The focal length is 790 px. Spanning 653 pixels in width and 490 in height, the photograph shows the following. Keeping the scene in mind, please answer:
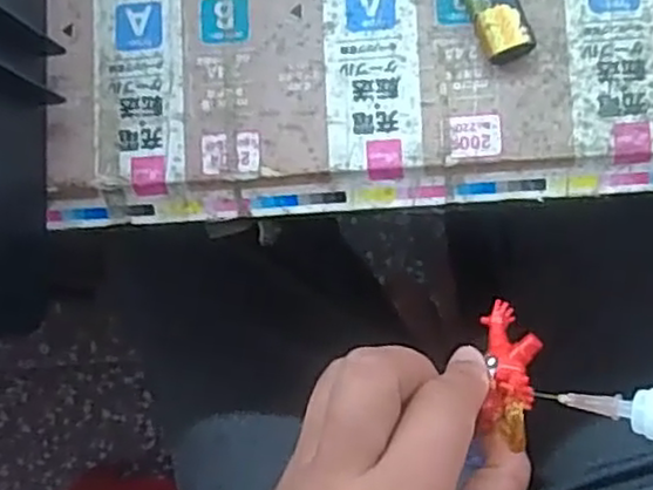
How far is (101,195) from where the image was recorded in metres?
0.34

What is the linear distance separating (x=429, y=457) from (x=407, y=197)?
4.60 inches

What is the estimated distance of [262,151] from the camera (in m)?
0.32

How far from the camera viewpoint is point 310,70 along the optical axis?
0.32 metres

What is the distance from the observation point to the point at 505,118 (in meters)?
0.30

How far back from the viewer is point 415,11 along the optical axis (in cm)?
31.7

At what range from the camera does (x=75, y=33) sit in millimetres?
345

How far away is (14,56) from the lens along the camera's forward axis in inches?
12.99

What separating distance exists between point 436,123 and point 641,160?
3.19 inches

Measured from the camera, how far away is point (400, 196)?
320 mm

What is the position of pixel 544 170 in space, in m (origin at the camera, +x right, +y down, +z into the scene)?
(0.087, -0.029, 0.305)

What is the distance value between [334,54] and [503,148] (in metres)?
0.08

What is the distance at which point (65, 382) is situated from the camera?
1.13 meters

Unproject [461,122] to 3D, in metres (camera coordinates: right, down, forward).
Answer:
(0.054, -0.048, 0.308)

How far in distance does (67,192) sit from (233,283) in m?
0.14

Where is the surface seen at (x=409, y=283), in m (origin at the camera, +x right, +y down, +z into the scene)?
(0.113, 0.050, 1.036)
